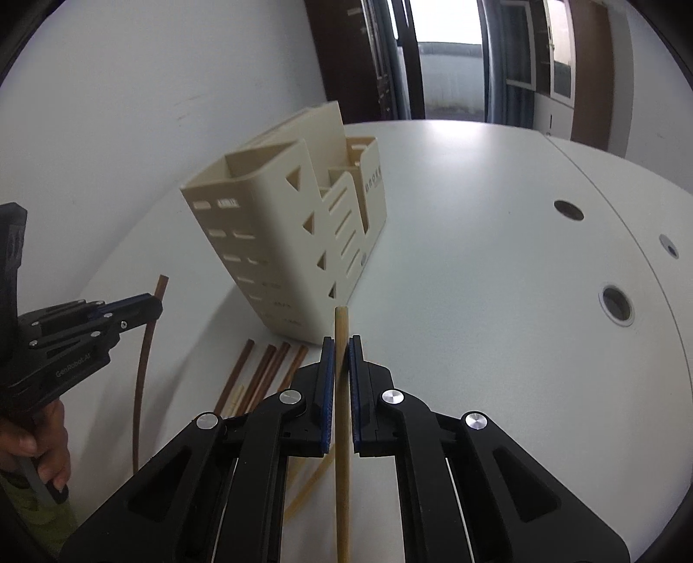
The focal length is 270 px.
Operator: Depth reading at the light bamboo chopstick @ column 341, row 328 in centimeters?
Robot: 12.6 centimetres.
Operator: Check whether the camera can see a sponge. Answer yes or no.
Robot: No.
